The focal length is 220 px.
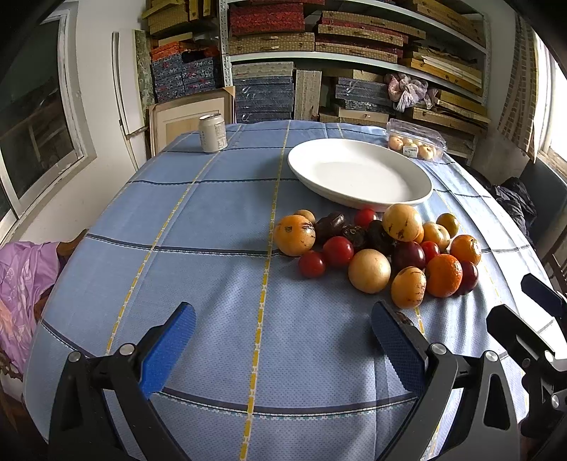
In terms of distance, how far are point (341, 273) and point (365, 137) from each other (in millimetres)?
499

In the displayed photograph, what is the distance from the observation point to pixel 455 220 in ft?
0.786

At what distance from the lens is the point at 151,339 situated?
2.83 inches

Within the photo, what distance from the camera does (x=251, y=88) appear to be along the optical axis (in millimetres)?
1152

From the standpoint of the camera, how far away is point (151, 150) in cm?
129.1

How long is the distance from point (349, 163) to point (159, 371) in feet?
1.429

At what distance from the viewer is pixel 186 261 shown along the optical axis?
0.781 ft

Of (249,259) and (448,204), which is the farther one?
(448,204)

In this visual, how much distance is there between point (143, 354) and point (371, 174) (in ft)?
1.367

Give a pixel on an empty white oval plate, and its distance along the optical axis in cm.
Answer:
(358, 174), 37.0 cm

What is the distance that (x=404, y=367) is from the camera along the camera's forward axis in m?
0.070

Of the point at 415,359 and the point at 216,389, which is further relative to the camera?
the point at 216,389

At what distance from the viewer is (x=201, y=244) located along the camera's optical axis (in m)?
0.258

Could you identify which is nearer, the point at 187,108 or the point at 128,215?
the point at 128,215

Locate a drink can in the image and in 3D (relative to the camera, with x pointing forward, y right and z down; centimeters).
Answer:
[212,133], at (44.0, -16.7, -25.0)

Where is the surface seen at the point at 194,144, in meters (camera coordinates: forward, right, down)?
(0.526, -0.252, -0.269)

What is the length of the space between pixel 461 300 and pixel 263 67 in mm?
1497

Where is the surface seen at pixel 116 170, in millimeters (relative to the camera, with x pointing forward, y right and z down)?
(1038, -1087, -458)

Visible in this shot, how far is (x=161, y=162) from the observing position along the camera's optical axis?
1.446ft
